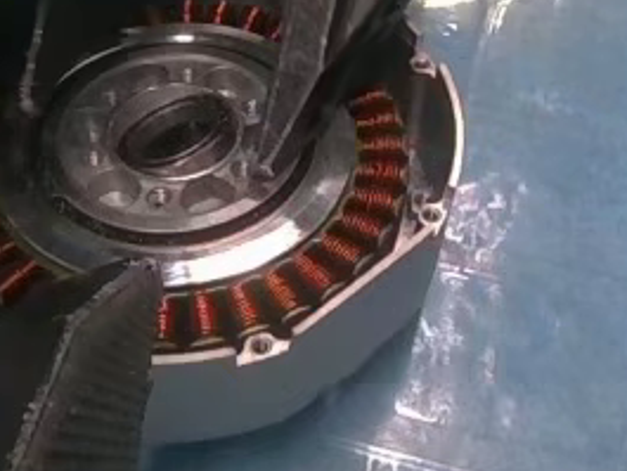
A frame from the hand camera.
Query: Which is the more faraway one, the point at (x=119, y=420) or the point at (x=3, y=308)?
Result: The point at (x=3, y=308).
Query: Tell me the distance between the camera and the point at (x=337, y=126). (Unit: inches)
Result: 5.8 in.
Query: What depth does the camera see the point at (x=278, y=368) at? (Unit: inches)
Result: 5.1 in.
Query: How far does the camera sit from the point at (x=481, y=448)? (Unit: inches)
Result: 5.8 in.
Query: Compute the depth of the point at (x=5, y=157) in camera coordinates. (Unit: inches)
Result: 5.6 in.
Query: 10 in — is the point at (x=341, y=105) closer than that to the camera? Reply YES or NO.
Result: YES.
